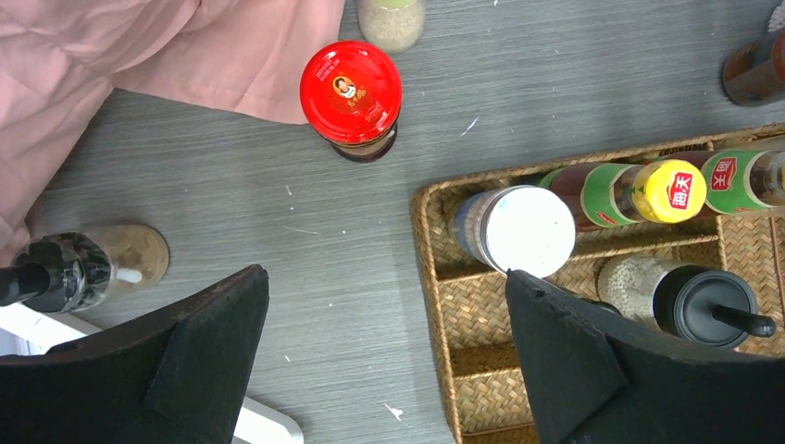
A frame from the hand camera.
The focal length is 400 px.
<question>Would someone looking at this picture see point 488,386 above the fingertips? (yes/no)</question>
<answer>No.</answer>
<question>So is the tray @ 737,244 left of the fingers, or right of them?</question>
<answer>Right.</answer>
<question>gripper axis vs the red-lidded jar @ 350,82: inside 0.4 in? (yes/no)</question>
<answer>No.</answer>
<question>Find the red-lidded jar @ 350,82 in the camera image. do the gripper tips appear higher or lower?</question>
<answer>Lower.</answer>
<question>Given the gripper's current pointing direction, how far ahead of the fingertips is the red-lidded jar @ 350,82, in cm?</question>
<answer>15.0 cm.</answer>
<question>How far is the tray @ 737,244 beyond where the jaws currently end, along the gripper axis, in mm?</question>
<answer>157 mm.</answer>
